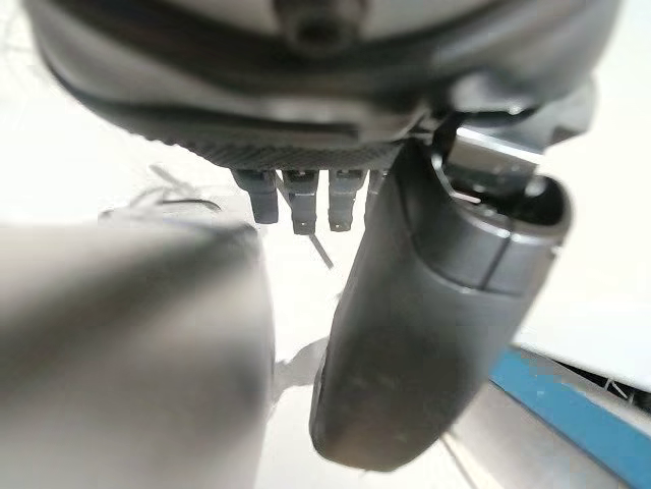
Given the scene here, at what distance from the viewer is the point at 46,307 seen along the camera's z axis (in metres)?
0.093

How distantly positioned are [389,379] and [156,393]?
0.181 ft

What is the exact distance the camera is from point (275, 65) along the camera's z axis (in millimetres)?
47

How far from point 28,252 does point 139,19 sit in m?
0.102

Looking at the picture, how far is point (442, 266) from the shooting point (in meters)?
0.049

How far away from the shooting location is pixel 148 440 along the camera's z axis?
0.065 meters

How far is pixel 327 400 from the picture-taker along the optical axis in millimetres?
81

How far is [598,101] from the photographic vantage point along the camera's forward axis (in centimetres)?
17.5

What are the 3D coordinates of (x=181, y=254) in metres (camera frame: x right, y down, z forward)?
(-0.064, -0.001, 0.126)

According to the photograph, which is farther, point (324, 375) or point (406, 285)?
point (324, 375)

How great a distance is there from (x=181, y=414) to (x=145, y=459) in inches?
0.58

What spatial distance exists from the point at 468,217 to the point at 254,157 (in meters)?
0.054

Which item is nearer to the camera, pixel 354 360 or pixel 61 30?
pixel 61 30

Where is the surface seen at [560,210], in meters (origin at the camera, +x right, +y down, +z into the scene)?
(0.036, -0.008, 0.051)

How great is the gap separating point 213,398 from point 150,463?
40 millimetres

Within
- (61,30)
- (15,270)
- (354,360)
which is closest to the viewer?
(61,30)

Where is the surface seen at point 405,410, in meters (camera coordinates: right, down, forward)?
(0.015, 0.034, 0.069)

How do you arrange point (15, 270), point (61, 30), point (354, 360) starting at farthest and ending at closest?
point (15, 270) > point (354, 360) > point (61, 30)

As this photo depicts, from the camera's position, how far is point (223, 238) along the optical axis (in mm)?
167

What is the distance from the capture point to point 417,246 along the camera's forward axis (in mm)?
50

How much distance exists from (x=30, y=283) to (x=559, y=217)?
138 millimetres

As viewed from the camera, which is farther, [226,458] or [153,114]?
[226,458]

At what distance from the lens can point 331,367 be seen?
0.077 metres
